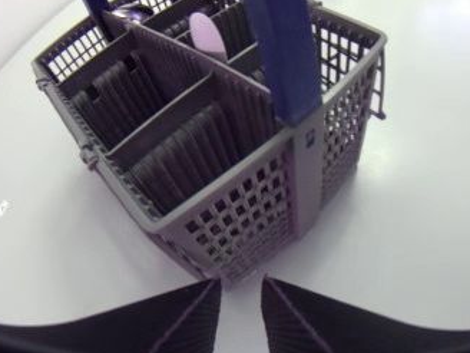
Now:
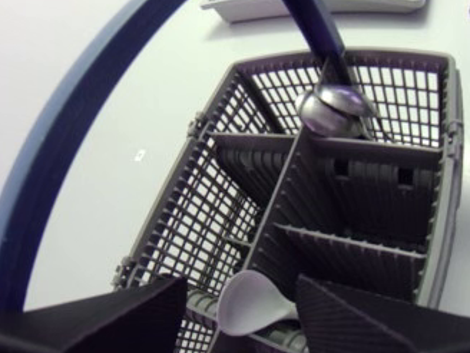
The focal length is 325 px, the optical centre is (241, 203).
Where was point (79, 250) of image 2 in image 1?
out of view
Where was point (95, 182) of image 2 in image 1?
[16, 93]
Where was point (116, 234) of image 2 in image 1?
[24, 132]
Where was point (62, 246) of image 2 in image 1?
out of view
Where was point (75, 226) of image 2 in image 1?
out of view
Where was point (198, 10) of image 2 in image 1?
out of view
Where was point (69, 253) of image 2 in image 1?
out of view
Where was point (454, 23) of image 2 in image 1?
out of view
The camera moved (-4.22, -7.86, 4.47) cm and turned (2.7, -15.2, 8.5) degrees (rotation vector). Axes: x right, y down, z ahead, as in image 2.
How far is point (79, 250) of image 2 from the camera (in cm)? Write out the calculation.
Same point in image 1: out of view, so can't triangulate
Depth: about 41.1 cm
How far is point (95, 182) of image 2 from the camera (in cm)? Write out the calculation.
Same point in image 1: (16, 93)
Lens distortion: too large to triangulate
Depth: about 46.8 cm
